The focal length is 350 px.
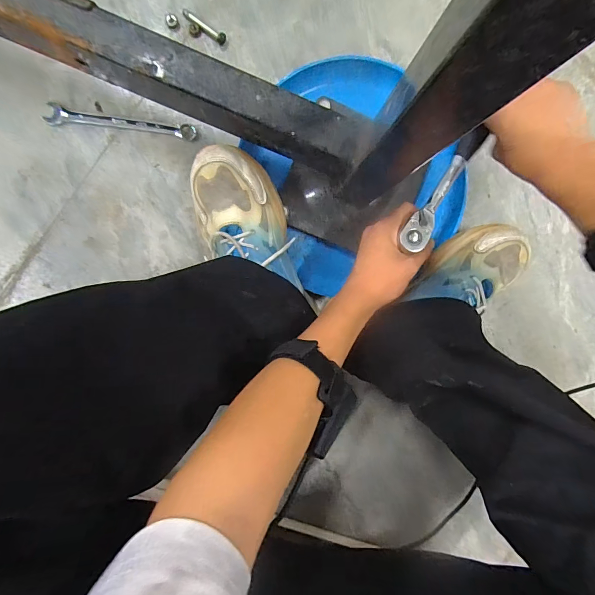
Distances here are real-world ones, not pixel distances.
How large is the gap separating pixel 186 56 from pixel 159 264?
24.0 centimetres

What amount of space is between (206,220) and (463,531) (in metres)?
0.57

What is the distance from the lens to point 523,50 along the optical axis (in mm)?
137

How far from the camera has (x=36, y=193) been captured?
44.5 cm

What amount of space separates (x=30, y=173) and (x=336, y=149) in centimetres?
39.1

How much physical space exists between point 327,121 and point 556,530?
0.40 meters

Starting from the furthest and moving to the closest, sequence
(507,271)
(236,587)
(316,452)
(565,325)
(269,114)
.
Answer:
(565,325) > (507,271) > (269,114) > (316,452) > (236,587)

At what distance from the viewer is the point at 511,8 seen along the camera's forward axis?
12.4cm

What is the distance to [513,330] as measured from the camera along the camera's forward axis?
502 millimetres

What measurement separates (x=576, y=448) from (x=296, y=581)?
0.29 m

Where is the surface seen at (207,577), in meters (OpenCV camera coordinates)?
(-0.042, 0.130, 0.162)

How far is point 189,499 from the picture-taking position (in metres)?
0.18

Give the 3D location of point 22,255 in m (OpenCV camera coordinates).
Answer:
(-0.352, -0.054, 0.449)

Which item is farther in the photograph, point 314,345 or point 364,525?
point 364,525

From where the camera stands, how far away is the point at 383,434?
503mm

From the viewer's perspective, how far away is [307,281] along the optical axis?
47.0 centimetres

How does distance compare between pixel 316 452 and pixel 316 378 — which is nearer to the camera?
pixel 316 378

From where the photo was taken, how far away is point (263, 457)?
0.684 feet

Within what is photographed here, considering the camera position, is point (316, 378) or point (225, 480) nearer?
point (225, 480)

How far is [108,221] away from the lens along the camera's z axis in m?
0.45

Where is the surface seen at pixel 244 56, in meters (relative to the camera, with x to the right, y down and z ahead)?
(-0.068, -0.312, 0.453)

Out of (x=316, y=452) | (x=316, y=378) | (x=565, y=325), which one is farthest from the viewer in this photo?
(x=565, y=325)

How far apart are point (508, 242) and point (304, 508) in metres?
0.44
